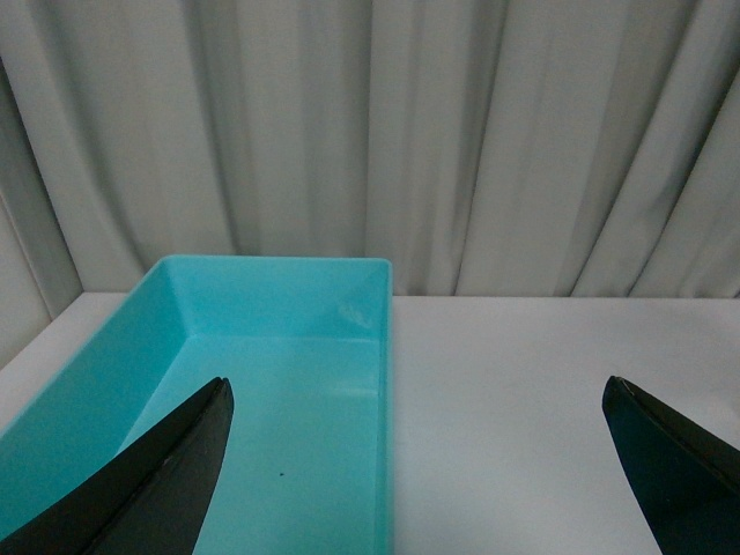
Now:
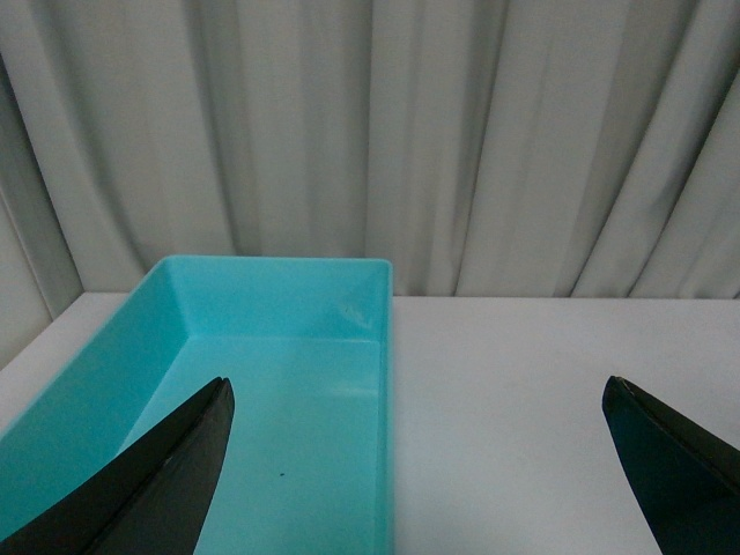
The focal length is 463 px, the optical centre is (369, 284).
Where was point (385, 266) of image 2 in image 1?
[385, 266]
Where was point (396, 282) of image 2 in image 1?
[395, 282]
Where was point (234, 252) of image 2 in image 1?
[233, 251]
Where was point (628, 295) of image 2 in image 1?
[628, 294]
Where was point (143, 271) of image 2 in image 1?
[143, 270]
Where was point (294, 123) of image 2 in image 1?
[293, 122]
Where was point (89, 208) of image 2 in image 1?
[89, 208]
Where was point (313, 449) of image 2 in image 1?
[313, 448]
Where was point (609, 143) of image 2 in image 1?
[609, 143]
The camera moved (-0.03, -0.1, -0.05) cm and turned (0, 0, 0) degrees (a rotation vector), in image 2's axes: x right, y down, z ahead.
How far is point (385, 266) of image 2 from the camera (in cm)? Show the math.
Match in image 1: (385, 266)
Lens distortion: small
With the camera's turn undone = (385, 266) rotated by (0, 0, 0) degrees = (385, 266)
Parallax in x = 385 - 385 = 0 px, too small to triangulate
Estimated depth ~ 47.9 cm
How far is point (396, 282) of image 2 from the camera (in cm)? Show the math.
Match in image 1: (395, 282)
Lens distortion: small
With the camera's turn undone = (395, 282) rotated by (0, 0, 0) degrees = (395, 282)
Parallax in x = 395 - 396 = -1 px, too small to triangulate
Estimated depth ~ 60.0 cm
